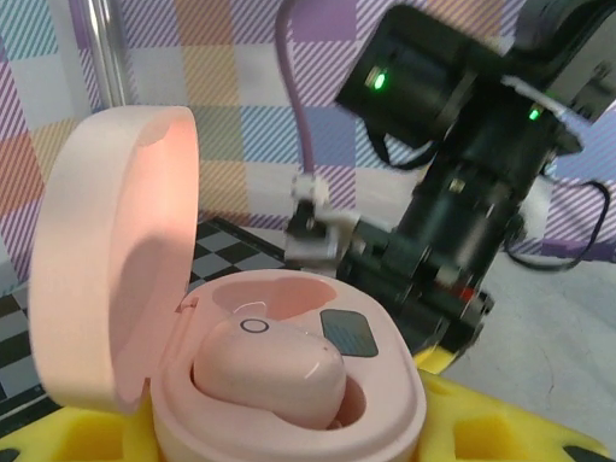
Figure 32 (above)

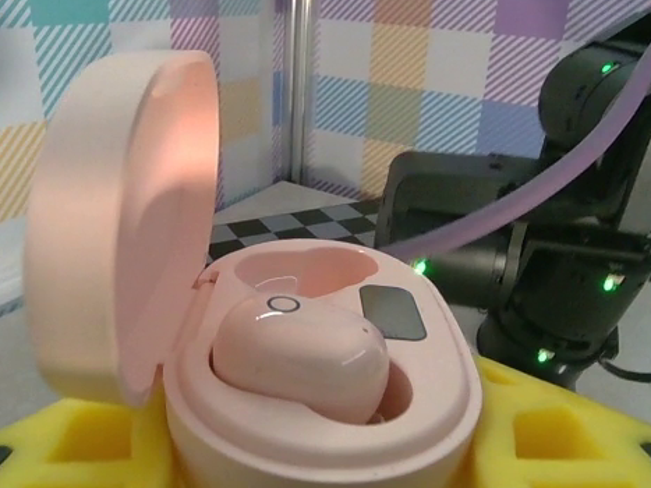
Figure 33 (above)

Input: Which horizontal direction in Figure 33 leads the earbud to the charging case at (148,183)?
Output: Left.
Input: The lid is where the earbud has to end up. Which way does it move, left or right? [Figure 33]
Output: Left.
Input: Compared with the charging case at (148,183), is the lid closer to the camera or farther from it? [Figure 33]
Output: Closer.
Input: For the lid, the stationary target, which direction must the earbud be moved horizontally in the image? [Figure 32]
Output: Left.
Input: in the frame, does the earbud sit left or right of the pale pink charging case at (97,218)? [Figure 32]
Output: Right.
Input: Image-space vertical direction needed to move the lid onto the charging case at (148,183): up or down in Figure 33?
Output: Up.
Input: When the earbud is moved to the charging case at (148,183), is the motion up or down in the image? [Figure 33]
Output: Up.
